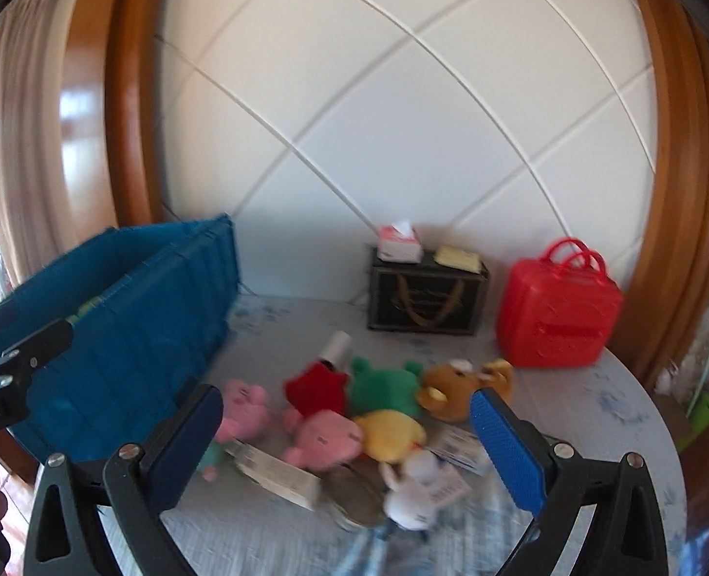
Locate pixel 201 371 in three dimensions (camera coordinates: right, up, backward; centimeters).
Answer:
(-27.5, -15.0, -47.6)

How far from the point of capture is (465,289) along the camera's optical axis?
2.161 ft

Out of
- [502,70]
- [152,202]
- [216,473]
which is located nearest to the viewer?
[216,473]

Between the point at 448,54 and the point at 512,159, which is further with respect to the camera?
the point at 512,159

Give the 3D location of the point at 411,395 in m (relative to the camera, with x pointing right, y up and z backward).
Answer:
(0.091, -0.167, -0.444)

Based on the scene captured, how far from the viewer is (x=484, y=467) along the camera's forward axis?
382 millimetres

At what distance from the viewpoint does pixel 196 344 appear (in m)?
0.456

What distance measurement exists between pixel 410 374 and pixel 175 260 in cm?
42.2

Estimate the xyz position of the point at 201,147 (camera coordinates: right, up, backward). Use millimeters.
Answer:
(-429, 402, -702)

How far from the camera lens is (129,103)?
543mm

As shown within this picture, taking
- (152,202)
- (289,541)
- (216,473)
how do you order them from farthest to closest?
1. (152,202)
2. (216,473)
3. (289,541)

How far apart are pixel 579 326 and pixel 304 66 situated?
2.882 feet

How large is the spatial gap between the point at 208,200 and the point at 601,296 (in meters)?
1.034

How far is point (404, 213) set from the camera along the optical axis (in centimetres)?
73.5

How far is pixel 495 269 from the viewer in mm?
764

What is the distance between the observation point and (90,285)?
529 mm

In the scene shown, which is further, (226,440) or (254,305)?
(254,305)

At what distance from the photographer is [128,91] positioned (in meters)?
0.525

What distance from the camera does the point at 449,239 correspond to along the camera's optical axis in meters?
0.748

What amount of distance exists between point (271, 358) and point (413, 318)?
344mm

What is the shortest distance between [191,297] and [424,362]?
48.9 cm

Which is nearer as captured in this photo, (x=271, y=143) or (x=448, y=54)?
(x=448, y=54)

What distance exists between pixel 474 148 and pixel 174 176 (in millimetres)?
842
